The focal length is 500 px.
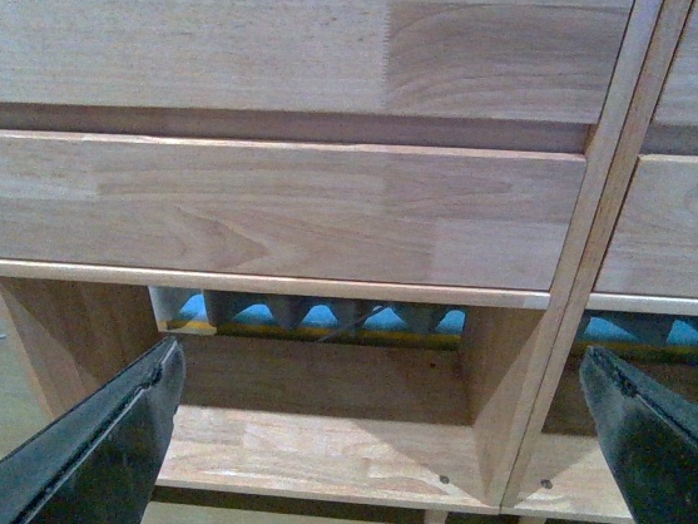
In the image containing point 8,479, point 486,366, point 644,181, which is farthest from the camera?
point 486,366

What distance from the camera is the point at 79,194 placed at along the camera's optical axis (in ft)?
1.448

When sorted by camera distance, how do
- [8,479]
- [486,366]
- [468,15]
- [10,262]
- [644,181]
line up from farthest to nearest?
[486,366] → [10,262] → [644,181] → [468,15] → [8,479]

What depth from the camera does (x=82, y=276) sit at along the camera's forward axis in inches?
19.42

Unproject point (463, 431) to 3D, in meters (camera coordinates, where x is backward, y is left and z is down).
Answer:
(-0.784, -0.177, 0.264)

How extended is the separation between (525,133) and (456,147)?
52 mm

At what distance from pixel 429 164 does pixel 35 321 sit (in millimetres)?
480

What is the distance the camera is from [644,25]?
33.8 centimetres

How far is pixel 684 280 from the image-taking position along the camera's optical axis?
45.3 centimetres

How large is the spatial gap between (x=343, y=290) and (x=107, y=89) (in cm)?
26.5

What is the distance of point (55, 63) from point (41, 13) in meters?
0.035

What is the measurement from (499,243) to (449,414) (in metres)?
0.469

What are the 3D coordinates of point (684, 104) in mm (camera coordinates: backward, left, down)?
(-365, -244, -115)

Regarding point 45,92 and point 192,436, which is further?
point 192,436

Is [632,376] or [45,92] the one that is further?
[45,92]

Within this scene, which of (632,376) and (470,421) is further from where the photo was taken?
(470,421)

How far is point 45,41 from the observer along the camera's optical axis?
0.367 m

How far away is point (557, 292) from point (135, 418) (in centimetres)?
44.9

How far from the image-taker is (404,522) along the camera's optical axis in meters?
0.745

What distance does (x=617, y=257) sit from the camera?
445 millimetres

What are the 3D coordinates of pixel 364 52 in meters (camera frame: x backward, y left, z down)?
(-0.356, -0.011, -0.151)

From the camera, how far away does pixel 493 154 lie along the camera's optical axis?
395 millimetres

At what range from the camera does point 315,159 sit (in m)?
0.407
